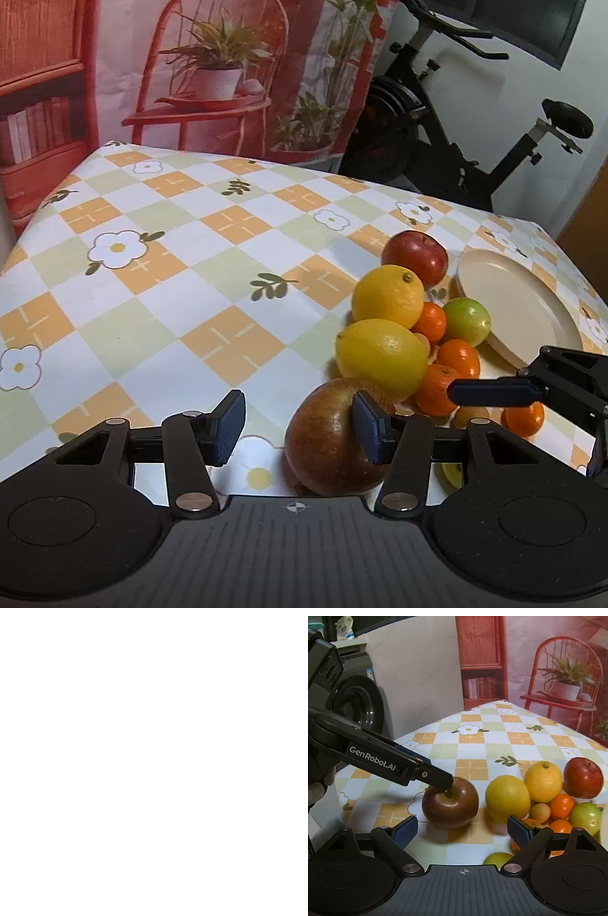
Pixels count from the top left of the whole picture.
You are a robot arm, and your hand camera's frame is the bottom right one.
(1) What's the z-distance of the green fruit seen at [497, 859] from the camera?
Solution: 13.1 cm
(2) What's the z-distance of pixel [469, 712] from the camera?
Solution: 49.8 cm
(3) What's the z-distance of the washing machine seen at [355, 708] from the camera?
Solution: 95.6 cm
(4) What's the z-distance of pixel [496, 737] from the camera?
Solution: 37.3 cm
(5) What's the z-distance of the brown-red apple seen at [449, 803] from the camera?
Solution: 16.1 cm
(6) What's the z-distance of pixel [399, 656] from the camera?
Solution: 93.6 cm
